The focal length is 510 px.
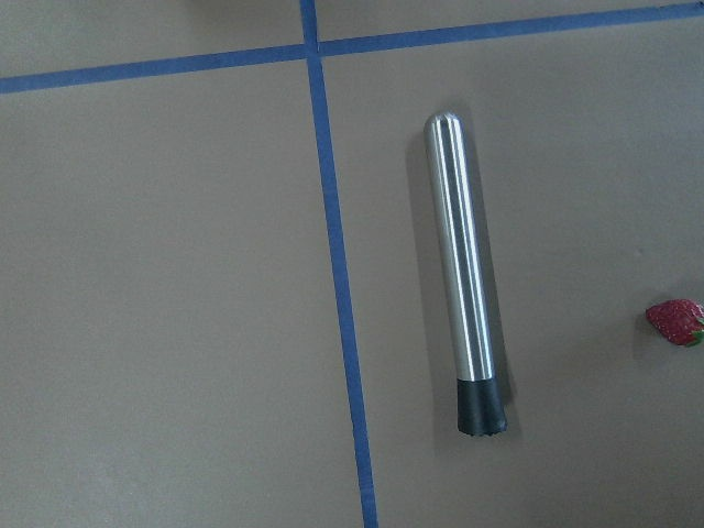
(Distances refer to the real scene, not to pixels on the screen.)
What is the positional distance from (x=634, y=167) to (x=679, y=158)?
3.2 centimetres

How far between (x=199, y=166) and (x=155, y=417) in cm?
17.0

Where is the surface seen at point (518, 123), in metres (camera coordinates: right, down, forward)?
(0.111, -0.096, 0.343)

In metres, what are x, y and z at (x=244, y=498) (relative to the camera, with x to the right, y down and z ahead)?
(-0.073, 0.158, 0.348)

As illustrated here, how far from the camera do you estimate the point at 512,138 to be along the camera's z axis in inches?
13.51

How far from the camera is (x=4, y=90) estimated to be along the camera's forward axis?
332 mm

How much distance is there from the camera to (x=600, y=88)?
34.3 centimetres

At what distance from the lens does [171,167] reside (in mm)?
337

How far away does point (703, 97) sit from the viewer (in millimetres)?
345

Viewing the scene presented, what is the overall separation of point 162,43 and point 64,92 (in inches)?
2.82

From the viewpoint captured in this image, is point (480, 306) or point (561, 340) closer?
point (480, 306)

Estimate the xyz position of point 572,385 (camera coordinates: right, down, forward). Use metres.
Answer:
(0.151, 0.081, 0.351)

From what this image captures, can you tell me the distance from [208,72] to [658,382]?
0.370 meters

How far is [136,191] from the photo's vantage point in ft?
1.105

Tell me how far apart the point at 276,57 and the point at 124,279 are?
6.99 inches

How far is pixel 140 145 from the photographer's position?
33.6cm

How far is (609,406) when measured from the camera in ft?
1.158

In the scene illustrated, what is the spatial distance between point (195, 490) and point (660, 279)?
0.348m

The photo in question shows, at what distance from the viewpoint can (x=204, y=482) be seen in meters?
0.346
